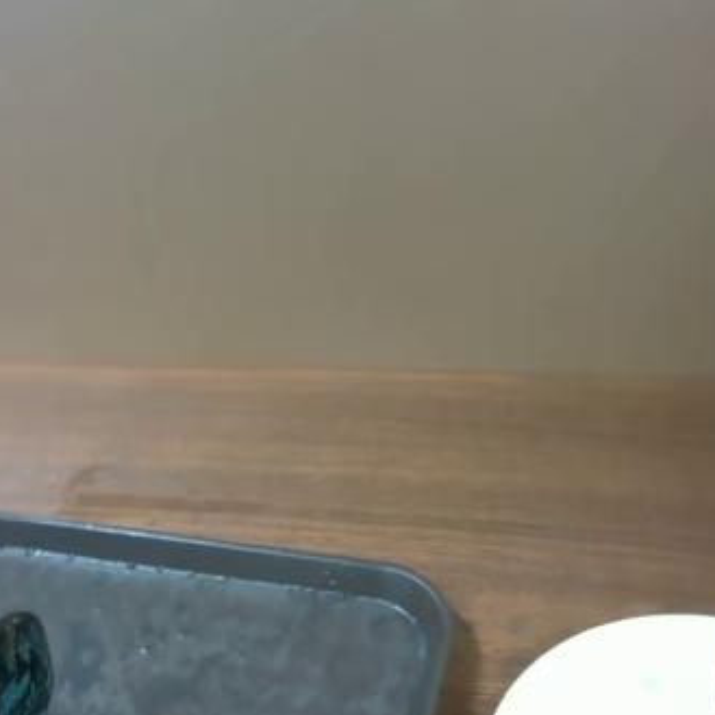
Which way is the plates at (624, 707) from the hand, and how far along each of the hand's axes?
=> right 10 centimetres, down 17 centimetres, forward 14 centimetres
